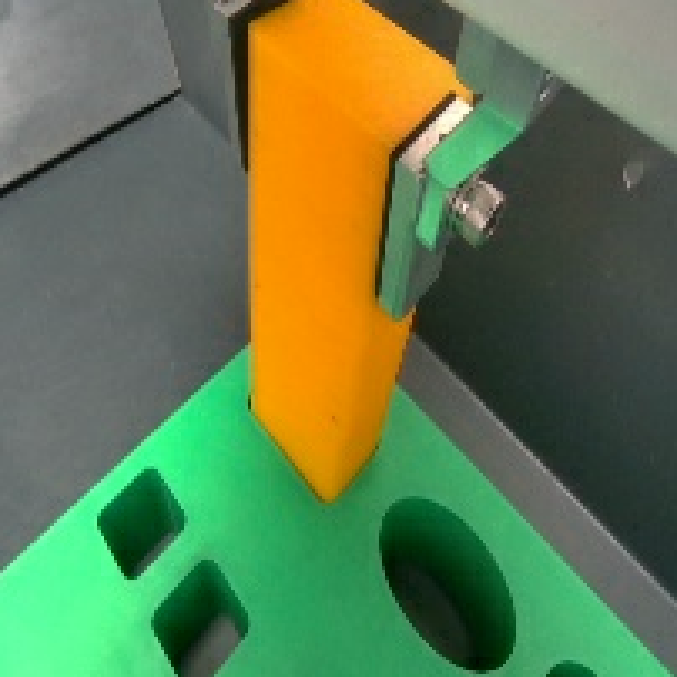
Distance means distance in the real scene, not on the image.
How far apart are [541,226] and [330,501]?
140 millimetres

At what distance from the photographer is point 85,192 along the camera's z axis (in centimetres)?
36.0

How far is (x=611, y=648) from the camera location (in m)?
0.194

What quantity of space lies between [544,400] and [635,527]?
0.192 feet

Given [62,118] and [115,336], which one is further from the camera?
[62,118]

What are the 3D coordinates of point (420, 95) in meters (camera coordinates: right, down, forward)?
(0.019, -0.042, 0.118)

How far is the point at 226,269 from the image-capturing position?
333 millimetres

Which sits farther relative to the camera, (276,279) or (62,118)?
(62,118)

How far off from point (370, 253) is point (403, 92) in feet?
0.096

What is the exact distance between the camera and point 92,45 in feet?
1.254

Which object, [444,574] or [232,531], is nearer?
[232,531]

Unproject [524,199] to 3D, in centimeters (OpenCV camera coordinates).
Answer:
(8.9, -5.0, 25.5)

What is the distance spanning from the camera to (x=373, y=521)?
0.210 metres

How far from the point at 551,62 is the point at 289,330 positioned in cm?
11.3

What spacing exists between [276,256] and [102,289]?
0.206m

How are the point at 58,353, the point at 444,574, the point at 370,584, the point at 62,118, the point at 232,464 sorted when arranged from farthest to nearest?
1. the point at 62,118
2. the point at 58,353
3. the point at 444,574
4. the point at 232,464
5. the point at 370,584

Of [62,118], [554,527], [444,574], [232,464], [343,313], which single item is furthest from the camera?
[62,118]

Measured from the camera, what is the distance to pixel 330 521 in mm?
208

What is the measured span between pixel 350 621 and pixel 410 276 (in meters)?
0.109

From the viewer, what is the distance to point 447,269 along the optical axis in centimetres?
29.3

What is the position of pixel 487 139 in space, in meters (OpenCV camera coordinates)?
(0.029, -0.029, 0.103)

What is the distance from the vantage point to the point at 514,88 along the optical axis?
0.312 ft

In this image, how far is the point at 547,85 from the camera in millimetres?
93
